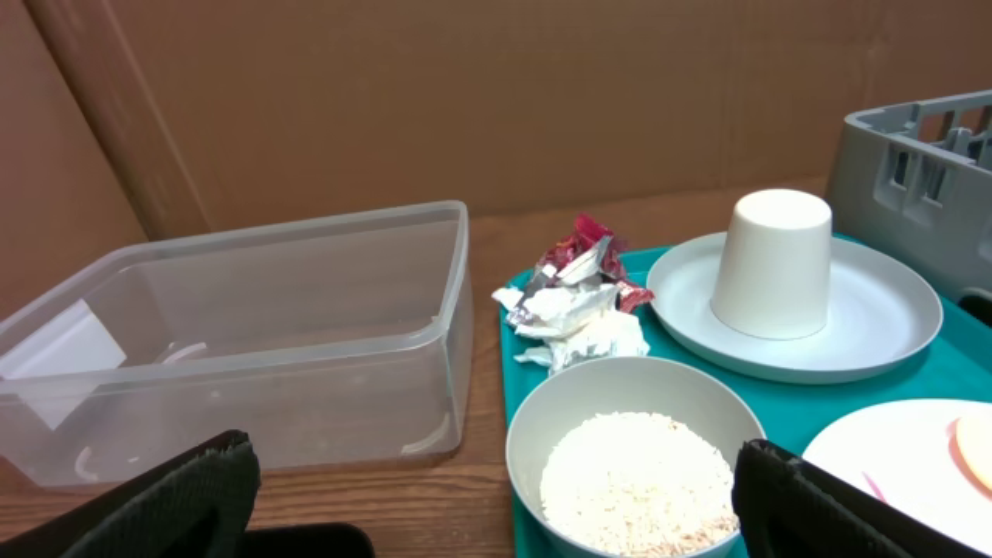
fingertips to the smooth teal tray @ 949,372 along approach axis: 17.6 cm.
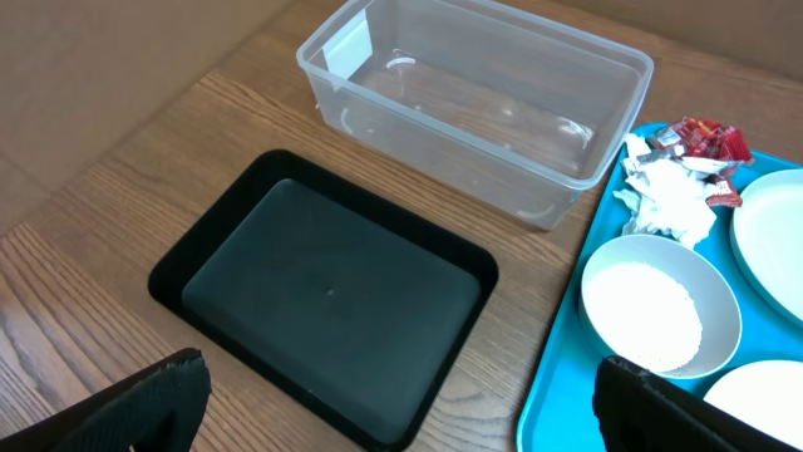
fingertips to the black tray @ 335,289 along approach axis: 25.3 cm.
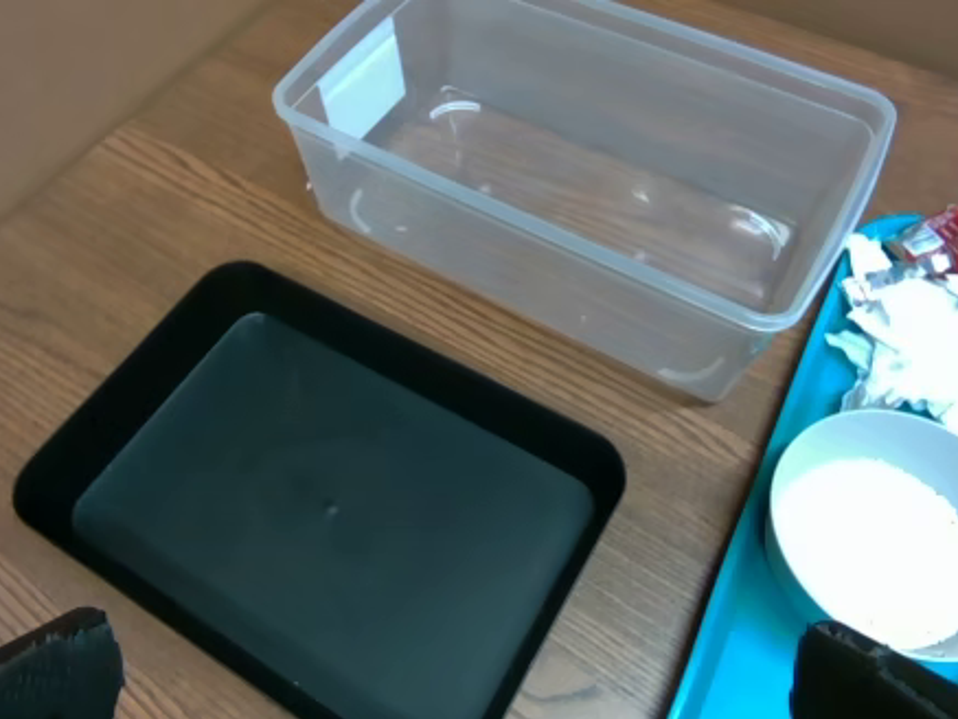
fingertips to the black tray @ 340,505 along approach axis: 25.3 cm.
